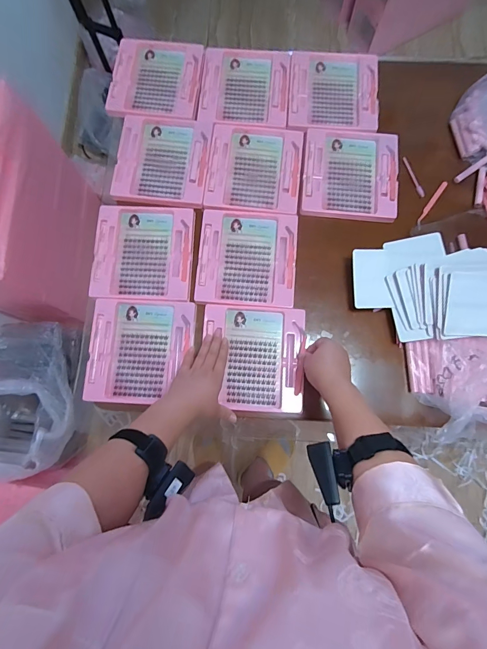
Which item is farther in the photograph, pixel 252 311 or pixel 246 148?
pixel 246 148

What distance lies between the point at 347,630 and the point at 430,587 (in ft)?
0.331

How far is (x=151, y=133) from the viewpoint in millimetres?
762

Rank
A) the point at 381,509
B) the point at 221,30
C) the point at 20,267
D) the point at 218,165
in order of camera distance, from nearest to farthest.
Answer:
1. the point at 381,509
2. the point at 218,165
3. the point at 20,267
4. the point at 221,30

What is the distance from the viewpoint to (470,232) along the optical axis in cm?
70.4

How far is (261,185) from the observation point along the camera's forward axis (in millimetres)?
737

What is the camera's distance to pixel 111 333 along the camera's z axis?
2.212 ft

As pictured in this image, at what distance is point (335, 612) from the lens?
0.228 m

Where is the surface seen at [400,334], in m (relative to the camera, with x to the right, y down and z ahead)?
(0.291, 0.019, 0.651)

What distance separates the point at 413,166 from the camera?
29.75 inches

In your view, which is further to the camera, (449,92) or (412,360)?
(449,92)

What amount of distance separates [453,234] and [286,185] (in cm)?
34.8

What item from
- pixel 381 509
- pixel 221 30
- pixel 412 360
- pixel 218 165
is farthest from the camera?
pixel 221 30

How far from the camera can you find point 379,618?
8.79 inches

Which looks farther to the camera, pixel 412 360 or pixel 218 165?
pixel 218 165

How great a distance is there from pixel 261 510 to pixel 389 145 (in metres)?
0.736

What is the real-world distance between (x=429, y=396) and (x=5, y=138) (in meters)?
1.196

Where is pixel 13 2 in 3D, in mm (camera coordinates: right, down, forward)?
(-911, -1279, 1392)

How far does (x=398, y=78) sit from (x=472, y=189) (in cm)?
30.5

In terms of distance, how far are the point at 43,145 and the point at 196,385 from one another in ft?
3.422

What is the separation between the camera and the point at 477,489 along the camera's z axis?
53.88 inches

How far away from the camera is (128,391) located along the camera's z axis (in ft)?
2.155

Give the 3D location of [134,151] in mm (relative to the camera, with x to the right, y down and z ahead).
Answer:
(-233, -368, 747)
